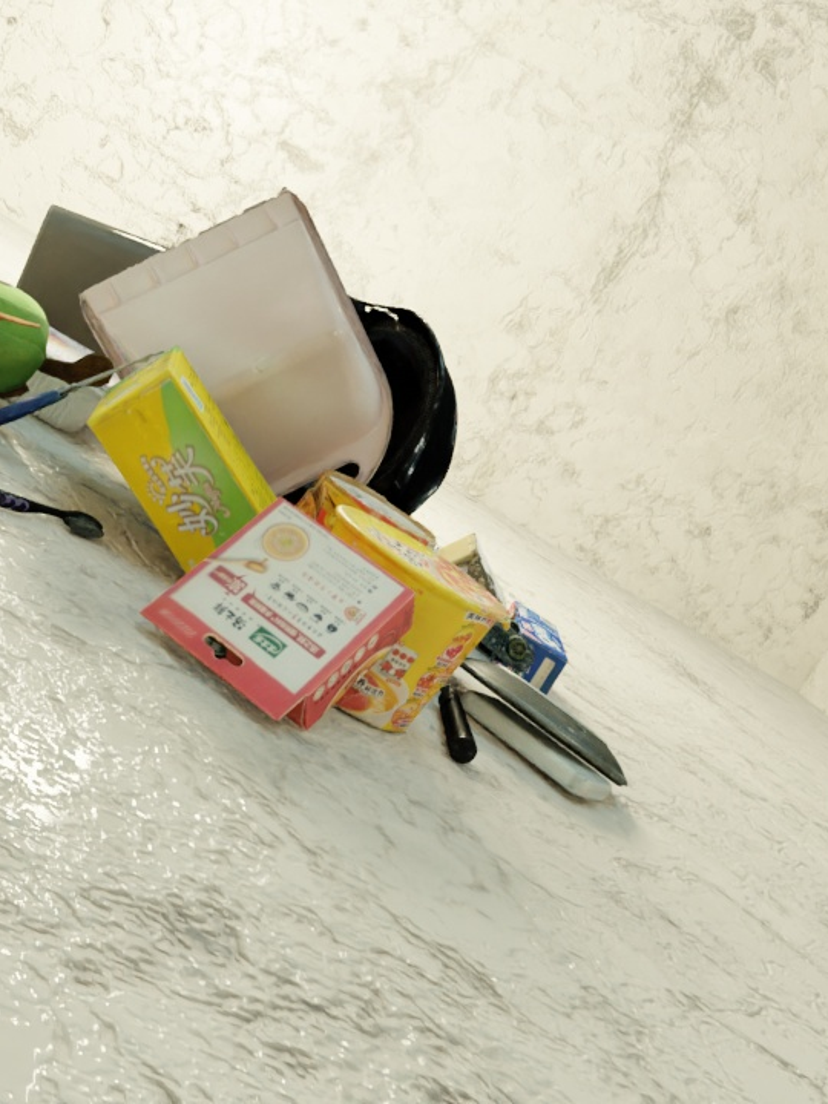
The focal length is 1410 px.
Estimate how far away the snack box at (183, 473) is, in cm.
104.7
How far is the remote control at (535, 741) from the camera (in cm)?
111.9
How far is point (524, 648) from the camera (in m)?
1.395
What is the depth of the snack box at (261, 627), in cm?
85.9
